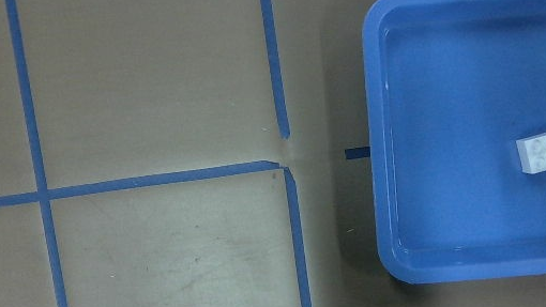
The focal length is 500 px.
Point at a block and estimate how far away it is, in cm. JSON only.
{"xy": [541, 151], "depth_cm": 45.8}
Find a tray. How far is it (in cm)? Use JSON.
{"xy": [476, 67], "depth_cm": 47.2}
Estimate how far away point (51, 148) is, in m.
0.48
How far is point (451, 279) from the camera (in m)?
0.46
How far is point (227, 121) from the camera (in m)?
0.48
